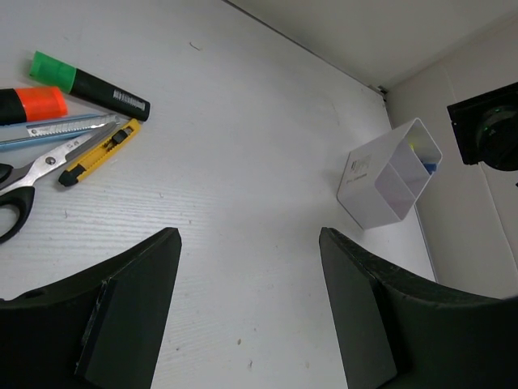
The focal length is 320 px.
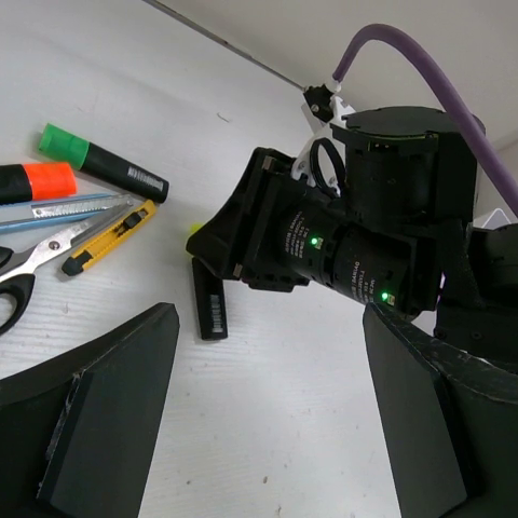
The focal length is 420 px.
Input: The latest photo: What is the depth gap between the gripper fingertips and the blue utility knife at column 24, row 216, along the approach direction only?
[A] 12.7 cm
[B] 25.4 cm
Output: A
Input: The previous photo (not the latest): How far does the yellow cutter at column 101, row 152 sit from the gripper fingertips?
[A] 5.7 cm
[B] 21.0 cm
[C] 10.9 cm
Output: B
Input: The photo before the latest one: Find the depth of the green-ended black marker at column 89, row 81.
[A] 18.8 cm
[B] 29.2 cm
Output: B
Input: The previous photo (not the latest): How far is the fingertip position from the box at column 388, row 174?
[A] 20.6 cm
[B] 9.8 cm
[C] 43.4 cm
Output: C
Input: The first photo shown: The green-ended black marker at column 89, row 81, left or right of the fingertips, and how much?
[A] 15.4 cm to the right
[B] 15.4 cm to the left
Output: B
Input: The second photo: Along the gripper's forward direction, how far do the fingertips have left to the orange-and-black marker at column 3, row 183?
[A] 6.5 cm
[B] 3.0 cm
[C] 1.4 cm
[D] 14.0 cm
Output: D
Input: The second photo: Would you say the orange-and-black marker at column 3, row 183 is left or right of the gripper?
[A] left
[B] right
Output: A
